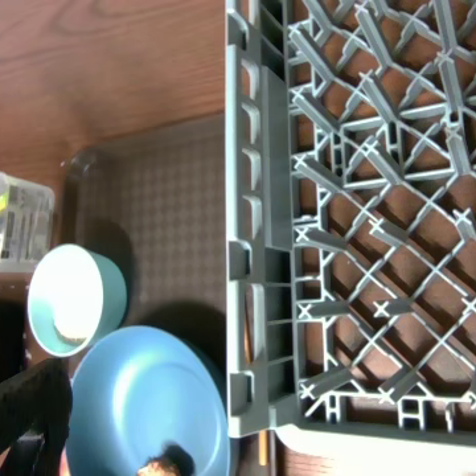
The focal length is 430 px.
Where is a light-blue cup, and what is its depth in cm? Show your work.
Position in the image: (77, 290)
Edge pixels: (77, 246), (77, 352)
Apparent span = 352 − 246 = 106 px
Physical span ≈ 11.6 cm
Depth = focal length × physical span / apparent span = 430 × 11.6 / 106 = 47.1 cm
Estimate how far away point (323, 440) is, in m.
0.34
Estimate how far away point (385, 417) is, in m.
0.34
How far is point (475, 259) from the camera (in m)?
0.33
